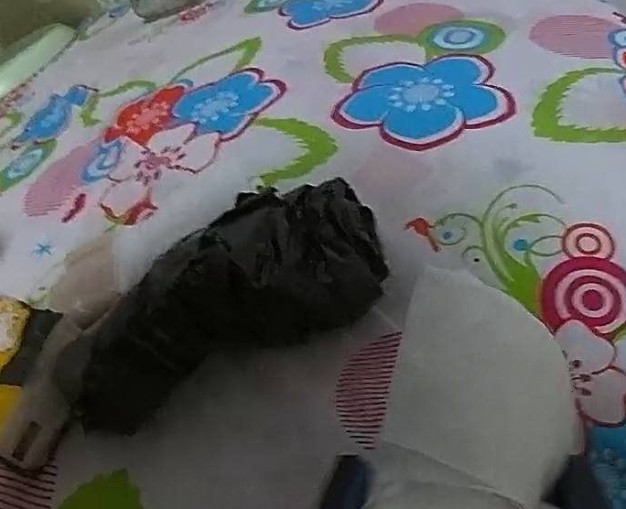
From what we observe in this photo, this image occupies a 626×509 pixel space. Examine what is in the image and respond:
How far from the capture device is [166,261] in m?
0.156

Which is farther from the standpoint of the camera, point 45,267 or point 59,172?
point 59,172

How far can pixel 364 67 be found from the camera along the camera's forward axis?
287mm

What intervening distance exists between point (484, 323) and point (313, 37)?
27.1cm

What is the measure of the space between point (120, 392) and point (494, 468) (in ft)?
0.334

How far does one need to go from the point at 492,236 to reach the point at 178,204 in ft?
0.368

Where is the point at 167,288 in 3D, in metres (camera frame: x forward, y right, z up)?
(0.149, -0.040, -0.008)

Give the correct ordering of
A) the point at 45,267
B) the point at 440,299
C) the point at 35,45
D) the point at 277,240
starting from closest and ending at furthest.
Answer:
the point at 440,299, the point at 277,240, the point at 45,267, the point at 35,45

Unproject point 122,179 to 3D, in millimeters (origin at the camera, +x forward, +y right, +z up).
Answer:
(275, -98, 39)

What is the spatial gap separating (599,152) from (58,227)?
0.815ft

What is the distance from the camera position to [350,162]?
0.225 metres

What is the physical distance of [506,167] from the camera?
19.8 centimetres

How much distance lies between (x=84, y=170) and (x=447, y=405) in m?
0.261

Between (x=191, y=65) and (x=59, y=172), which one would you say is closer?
(x=59, y=172)

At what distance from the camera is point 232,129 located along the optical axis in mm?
275

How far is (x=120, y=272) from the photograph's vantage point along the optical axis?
0.198 metres

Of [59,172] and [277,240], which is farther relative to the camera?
[59,172]

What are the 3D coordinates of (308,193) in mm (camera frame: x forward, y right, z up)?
(170, -2, 18)

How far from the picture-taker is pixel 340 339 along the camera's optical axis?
0.535 ft

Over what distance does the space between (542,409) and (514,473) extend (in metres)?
0.016

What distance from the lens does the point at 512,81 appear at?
24.3 centimetres

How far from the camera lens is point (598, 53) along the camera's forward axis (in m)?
0.249

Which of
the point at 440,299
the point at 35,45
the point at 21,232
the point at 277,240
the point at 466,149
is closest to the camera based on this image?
the point at 440,299
